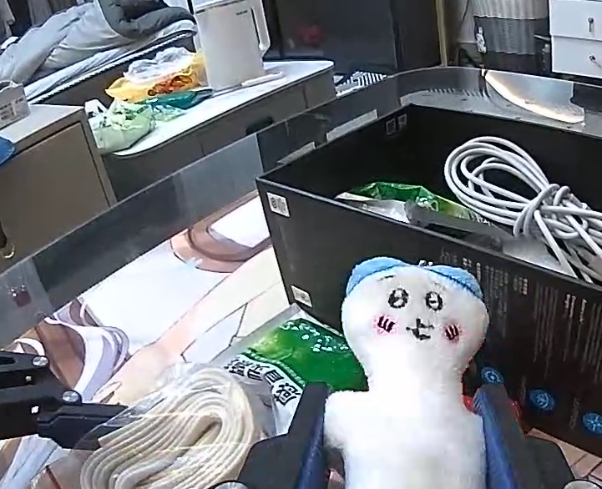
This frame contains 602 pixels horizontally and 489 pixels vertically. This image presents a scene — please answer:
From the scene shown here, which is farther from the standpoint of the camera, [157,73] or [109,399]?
[157,73]

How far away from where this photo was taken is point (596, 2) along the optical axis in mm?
1498

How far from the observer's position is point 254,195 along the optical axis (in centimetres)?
40.0

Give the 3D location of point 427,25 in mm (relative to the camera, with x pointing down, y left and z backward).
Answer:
(-1064, -569, -2260)

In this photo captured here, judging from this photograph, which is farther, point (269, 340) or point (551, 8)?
point (551, 8)

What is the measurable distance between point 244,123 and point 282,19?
81.18 inches

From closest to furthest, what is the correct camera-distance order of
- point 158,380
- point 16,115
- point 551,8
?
point 158,380 → point 16,115 → point 551,8

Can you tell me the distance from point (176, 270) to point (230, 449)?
17.4 centimetres

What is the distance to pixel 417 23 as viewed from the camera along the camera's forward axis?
2.23 metres

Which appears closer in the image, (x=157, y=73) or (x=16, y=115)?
(x=16, y=115)

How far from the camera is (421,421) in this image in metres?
0.10

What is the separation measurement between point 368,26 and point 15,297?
2.31m

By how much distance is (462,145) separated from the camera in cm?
25.9

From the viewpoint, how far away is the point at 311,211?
0.692ft

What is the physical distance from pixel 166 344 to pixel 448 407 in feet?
0.64

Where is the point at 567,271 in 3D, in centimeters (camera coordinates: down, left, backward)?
(1.1, -11.2, -19.6)

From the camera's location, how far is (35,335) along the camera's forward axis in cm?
30.0

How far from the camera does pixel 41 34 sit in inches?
74.71

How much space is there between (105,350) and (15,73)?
205.2 cm

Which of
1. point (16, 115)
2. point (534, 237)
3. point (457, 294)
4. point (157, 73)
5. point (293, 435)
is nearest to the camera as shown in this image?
point (293, 435)

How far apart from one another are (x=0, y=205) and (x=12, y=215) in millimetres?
27

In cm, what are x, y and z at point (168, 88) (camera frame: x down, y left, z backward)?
(-41.3, 36.7, -130.4)

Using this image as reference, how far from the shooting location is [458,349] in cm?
11.6
